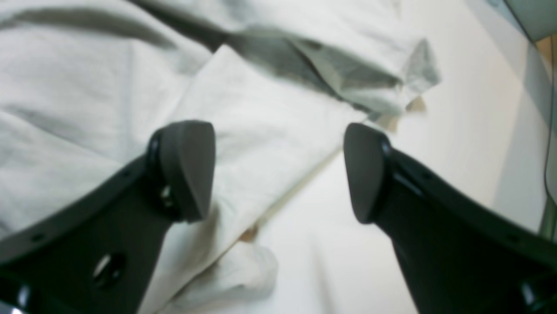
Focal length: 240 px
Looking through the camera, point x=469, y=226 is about 0.05m away.
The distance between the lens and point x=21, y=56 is 0.14m.
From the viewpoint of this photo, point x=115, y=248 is 0.06m away.
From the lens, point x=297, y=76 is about 0.22m away.
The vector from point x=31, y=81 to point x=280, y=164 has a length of 0.17m.
